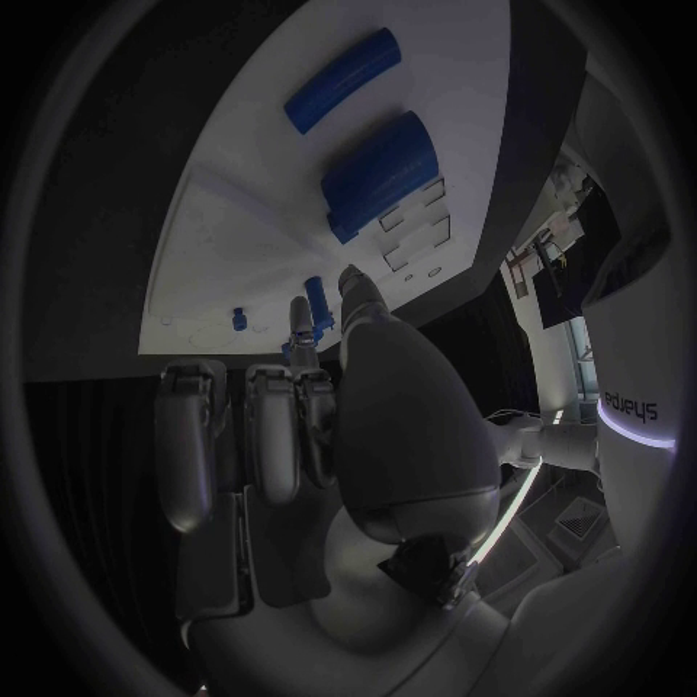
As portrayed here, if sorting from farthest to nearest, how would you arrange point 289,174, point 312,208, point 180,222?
point 312,208 > point 289,174 > point 180,222

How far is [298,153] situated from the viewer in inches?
3.30

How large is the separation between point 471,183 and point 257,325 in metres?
0.275

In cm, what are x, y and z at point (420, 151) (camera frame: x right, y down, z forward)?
(3.8, -7.8, 7.4)

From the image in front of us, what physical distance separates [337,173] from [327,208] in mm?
37

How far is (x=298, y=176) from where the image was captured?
0.315 feet

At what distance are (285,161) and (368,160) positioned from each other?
0.147 feet

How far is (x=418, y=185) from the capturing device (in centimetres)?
8.8

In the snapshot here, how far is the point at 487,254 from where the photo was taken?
0.302m

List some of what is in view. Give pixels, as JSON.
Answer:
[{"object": "small pegs", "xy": [312, 305]}]

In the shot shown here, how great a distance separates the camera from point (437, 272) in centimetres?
27.5

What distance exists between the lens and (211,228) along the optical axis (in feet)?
0.283

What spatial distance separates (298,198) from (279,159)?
1.09 inches

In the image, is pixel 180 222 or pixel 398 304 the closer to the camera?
pixel 180 222

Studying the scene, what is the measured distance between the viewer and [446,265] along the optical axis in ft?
0.882

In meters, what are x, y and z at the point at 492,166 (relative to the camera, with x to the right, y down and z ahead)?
(0.136, -0.133, 0.117)

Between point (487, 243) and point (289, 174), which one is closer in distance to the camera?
point (289, 174)

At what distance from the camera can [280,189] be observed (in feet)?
0.325
